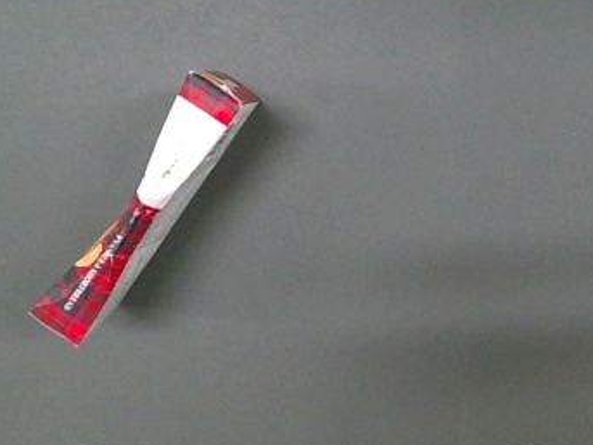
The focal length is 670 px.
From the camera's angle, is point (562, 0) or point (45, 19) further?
point (45, 19)

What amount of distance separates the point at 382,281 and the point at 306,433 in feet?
0.507

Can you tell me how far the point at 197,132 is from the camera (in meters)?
0.452

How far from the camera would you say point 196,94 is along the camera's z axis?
0.451 metres

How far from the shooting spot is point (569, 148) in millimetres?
533

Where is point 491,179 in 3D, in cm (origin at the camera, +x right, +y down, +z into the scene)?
(16.2, -3.6, 54.3)

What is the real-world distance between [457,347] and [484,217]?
0.115m

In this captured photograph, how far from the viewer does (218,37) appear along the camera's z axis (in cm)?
54.5

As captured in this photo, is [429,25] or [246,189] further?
[246,189]

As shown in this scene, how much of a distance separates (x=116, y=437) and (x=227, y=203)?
23.6 cm

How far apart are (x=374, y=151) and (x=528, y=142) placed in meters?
0.126

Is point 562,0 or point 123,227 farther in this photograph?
point 562,0

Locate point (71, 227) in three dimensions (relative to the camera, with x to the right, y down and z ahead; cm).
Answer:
(-18.7, 0.5, 58.2)

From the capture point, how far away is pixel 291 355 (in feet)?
1.911

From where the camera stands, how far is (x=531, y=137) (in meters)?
0.534

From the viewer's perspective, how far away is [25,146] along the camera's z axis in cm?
57.4

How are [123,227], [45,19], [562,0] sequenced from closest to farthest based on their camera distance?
[123,227]
[562,0]
[45,19]

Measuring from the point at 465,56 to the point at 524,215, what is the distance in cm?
13.9

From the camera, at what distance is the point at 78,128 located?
0.568 metres

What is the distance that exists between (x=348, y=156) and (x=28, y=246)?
0.921 feet

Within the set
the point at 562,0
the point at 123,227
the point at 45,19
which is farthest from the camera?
the point at 45,19

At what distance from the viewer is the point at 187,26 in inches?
21.51

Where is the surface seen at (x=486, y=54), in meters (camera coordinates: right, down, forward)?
(0.152, -0.134, 0.528)
